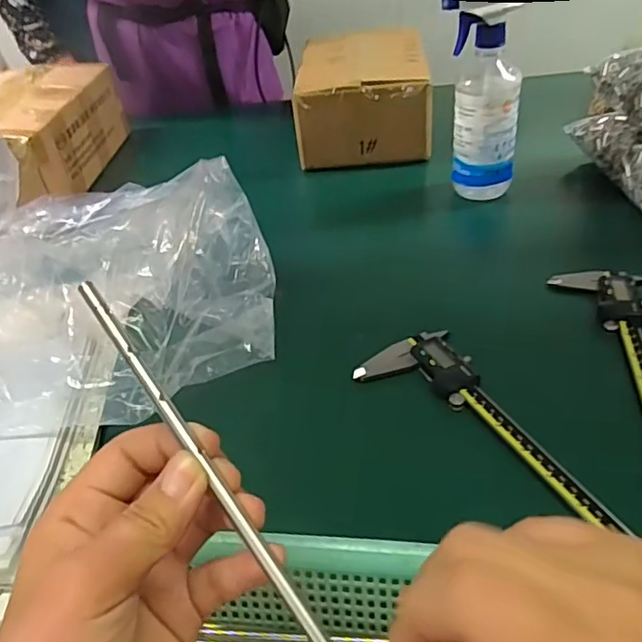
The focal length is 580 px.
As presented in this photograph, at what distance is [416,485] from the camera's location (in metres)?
0.439

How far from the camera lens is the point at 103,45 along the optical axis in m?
1.057

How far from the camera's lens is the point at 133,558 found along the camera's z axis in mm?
173

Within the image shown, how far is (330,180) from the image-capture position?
83.0 cm

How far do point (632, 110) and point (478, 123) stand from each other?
167mm

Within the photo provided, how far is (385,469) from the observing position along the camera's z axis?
450 millimetres

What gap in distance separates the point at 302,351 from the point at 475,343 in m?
0.237

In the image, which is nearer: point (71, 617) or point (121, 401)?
point (71, 617)

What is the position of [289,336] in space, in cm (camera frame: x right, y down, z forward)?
(-4.5, 2.2, 82.6)

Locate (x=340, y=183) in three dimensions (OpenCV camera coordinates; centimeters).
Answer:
(2.8, -19.5, 82.3)

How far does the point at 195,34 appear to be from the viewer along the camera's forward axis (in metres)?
1.009

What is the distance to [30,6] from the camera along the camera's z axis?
1283mm

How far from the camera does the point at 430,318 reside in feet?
2.656

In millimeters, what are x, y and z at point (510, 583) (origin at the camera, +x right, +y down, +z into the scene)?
(46, 64, 142)

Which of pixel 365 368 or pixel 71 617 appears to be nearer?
pixel 71 617

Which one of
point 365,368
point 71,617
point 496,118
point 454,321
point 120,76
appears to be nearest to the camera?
point 71,617

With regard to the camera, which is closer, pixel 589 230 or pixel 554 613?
pixel 554 613

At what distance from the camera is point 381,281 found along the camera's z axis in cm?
82.0

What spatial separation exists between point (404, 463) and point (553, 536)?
0.271 meters

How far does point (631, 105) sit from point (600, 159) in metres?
0.074

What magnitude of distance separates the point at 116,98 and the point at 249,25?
0.897 ft

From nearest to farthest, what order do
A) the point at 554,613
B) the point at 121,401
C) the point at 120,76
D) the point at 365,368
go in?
the point at 554,613 < the point at 121,401 < the point at 365,368 < the point at 120,76

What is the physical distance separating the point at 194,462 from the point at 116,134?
0.889 m
